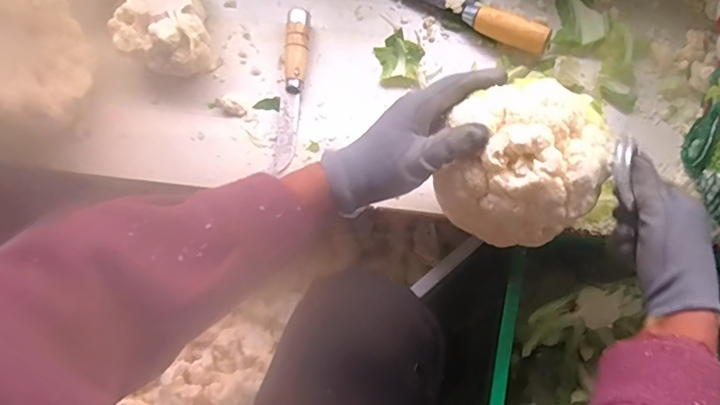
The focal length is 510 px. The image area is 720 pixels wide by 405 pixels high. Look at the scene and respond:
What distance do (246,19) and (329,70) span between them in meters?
0.120

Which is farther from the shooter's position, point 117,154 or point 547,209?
point 117,154

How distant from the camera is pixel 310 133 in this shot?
0.579m

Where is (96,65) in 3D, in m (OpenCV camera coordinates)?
(-0.282, -0.150, 0.616)

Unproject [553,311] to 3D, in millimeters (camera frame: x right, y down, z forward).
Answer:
(231, 130, 578)

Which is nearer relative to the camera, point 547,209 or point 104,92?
point 547,209

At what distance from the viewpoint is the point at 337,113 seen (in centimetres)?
58.4

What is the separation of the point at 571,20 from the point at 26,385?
0.588m

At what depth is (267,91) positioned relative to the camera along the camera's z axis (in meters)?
0.597

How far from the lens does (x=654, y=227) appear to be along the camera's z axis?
380 mm

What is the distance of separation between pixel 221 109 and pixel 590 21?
0.431 meters

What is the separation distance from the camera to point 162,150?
23.39 inches

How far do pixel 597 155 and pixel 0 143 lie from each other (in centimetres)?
56.6

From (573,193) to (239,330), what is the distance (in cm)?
42.9

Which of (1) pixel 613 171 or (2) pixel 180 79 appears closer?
(1) pixel 613 171

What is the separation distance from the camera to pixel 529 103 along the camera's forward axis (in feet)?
1.253

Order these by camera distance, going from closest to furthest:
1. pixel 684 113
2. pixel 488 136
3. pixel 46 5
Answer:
1. pixel 488 136
2. pixel 684 113
3. pixel 46 5

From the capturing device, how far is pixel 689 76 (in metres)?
0.526

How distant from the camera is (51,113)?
1.904ft

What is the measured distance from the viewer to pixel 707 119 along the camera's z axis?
0.428 meters

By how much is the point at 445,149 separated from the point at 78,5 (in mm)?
455

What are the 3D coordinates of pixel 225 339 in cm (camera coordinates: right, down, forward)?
(-15.3, 16.2, 63.3)

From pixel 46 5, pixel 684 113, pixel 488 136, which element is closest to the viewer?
pixel 488 136
